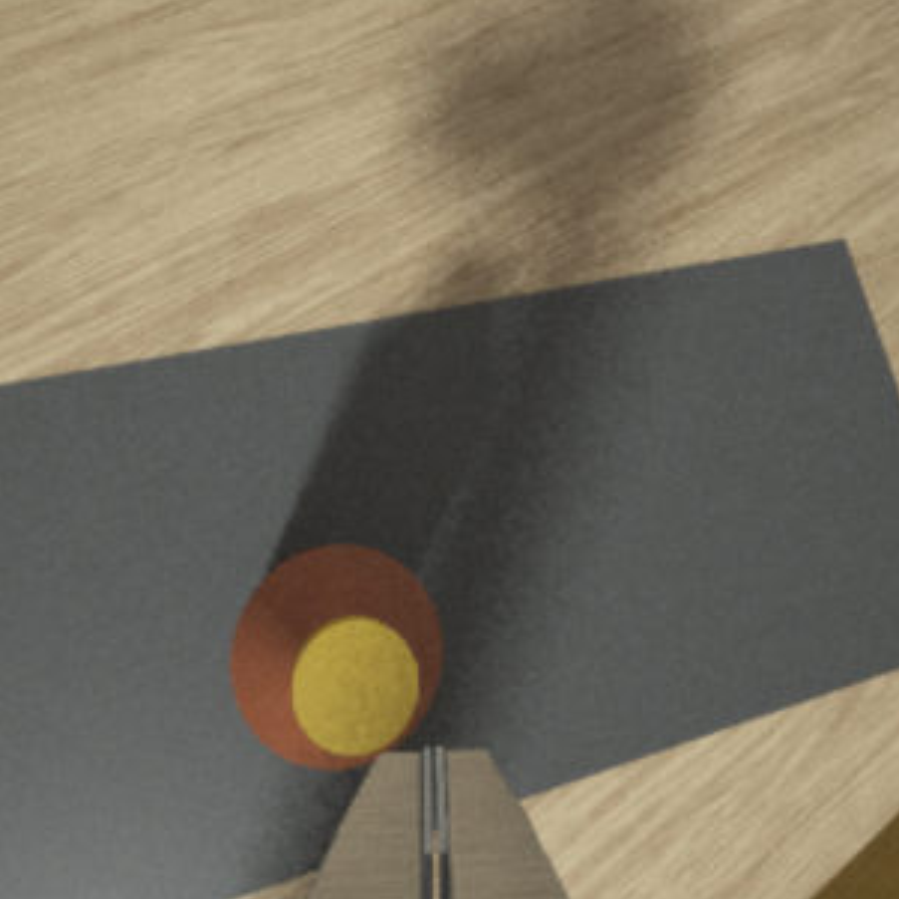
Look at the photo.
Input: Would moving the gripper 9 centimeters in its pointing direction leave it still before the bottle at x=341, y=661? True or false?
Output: false
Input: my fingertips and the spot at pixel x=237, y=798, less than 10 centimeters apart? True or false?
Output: false
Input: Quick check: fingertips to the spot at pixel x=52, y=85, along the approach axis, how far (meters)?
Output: 0.335 meters
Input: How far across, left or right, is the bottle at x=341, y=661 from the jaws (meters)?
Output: left by 0.021 meters
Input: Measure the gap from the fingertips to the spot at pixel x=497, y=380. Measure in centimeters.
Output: 30.6 centimeters
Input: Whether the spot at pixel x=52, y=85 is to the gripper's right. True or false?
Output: false
